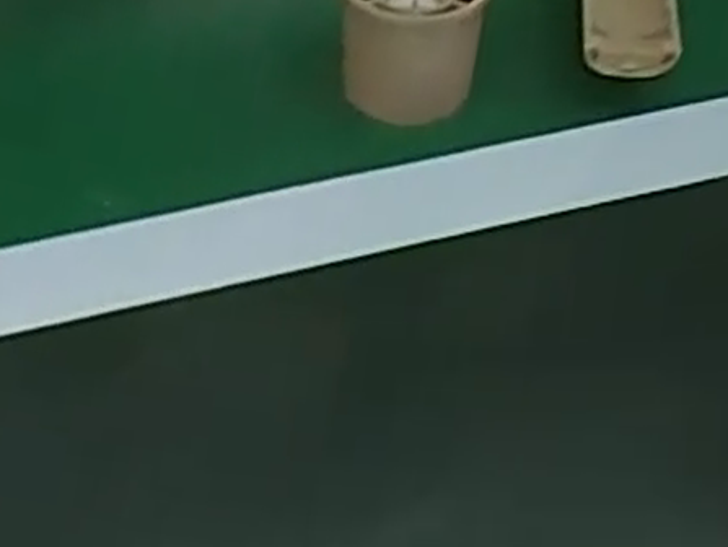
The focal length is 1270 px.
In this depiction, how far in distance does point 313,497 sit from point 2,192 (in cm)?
17.1

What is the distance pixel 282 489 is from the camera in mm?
429

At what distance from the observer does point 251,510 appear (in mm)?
424

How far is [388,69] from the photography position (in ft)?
1.546

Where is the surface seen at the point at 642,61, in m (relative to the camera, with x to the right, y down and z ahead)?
(0.102, -0.078, 0.480)

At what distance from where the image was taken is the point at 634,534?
1.412 ft

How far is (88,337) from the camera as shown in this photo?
41.1 cm

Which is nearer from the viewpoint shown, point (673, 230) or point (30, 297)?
point (30, 297)

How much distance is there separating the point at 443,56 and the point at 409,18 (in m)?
0.020

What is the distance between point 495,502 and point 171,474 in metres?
0.112

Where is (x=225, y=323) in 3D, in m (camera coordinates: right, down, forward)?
(-0.047, 0.017, 0.430)

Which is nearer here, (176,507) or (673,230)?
(176,507)

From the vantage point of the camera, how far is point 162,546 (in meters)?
0.412

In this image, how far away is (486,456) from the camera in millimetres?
444

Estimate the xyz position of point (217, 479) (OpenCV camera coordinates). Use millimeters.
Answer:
(-49, 70, 423)

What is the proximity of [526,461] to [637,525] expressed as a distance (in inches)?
1.67

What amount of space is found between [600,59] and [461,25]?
0.054 m

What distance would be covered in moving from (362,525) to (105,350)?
0.350 ft

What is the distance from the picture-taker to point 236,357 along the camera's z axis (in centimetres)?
43.1

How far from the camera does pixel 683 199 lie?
1.510ft
